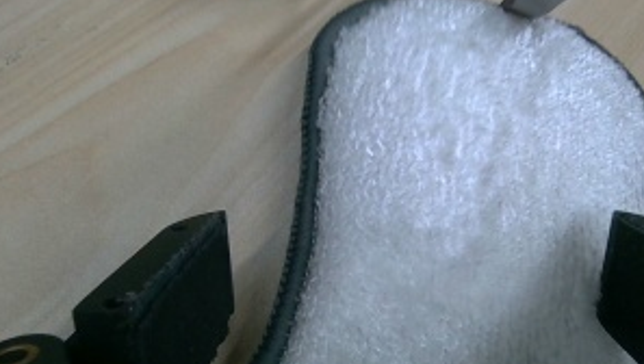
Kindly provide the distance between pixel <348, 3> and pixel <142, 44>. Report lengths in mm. 59
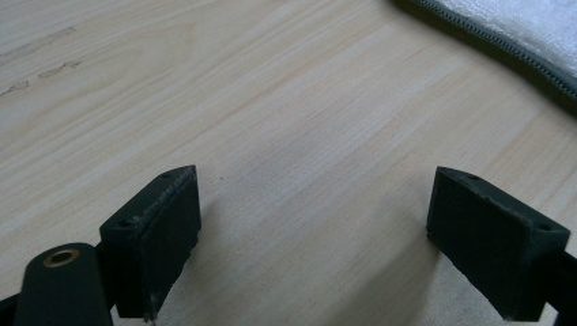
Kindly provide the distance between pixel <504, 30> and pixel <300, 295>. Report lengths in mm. 153
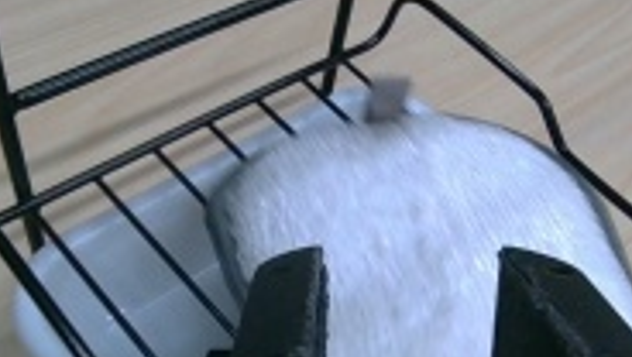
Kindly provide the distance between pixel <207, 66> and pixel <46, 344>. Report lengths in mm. 130
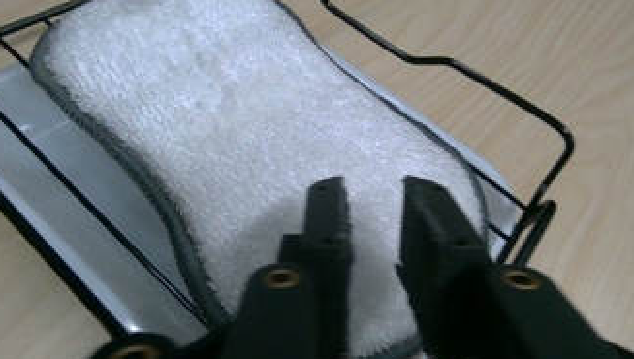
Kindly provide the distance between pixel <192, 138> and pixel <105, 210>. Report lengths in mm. 51
